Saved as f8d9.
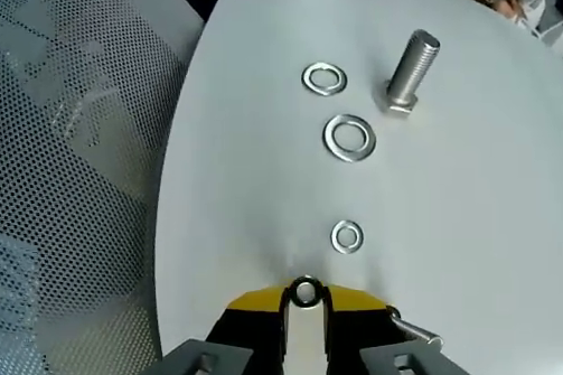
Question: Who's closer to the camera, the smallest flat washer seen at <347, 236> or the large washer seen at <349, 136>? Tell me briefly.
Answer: The smallest flat washer is closest.

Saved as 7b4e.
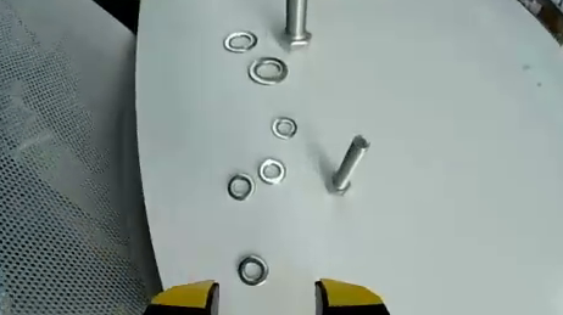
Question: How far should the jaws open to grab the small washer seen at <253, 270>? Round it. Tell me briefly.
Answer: About 2 cm.

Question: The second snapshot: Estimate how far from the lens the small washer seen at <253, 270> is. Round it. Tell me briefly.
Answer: Approximately 16 cm.

